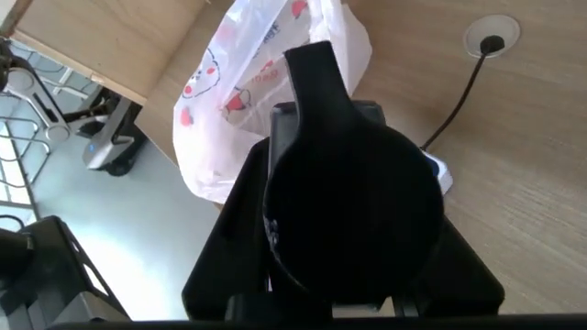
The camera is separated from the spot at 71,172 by 2.33 m.
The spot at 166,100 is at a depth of 0.66 m.
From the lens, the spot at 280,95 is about 0.49 m away.
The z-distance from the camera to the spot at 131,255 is 1.69 m.
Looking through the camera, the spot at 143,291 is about 1.56 m away.
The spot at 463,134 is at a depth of 0.33 m.
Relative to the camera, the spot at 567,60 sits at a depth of 0.31 m.
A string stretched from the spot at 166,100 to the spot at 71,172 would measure 2.22 m.
